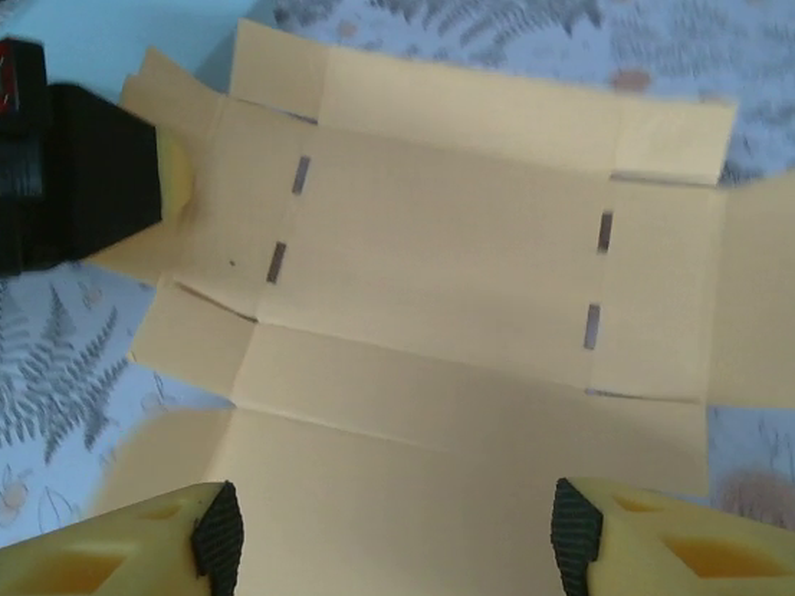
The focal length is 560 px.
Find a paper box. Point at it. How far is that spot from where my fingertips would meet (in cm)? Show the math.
Where the fingertips would meet: pixel (398, 506), depth ≈ 9.3 cm
Paper box: pixel (462, 289), depth ≈ 25.5 cm
Ahead = object depth - fingertip depth = 25.5 - 9.3 = 16.2 cm
Right of the fingertips ≈ 3.1 cm
Down from the fingertips ≈ -3.7 cm
Distance = sqrt(ahead^2 + right^2 + down^2) = sqrt(16.2^2 + 3.1^2 + (-3.7)^2) = 16.9 cm
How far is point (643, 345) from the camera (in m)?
0.239
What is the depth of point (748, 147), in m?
0.292
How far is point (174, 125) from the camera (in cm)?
24.4
